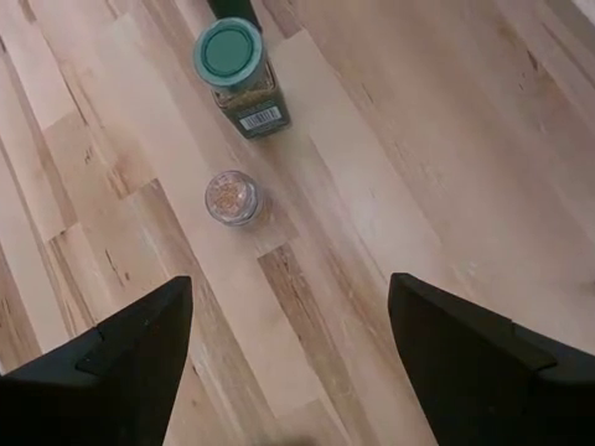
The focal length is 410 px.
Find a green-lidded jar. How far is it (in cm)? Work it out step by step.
Location: (229, 53)
Edges: (212, 89), (270, 67)
Size in the image = √((270 - 212)² + (89 - 67)²) = 62 px
True size ≈ 4.0 cm
Depth = focal length × true size / size in the image = 410 × 4.0 / 62 = 26.5 cm
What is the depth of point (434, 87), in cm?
32.1
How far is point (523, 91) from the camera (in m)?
0.305
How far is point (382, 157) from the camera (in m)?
0.325
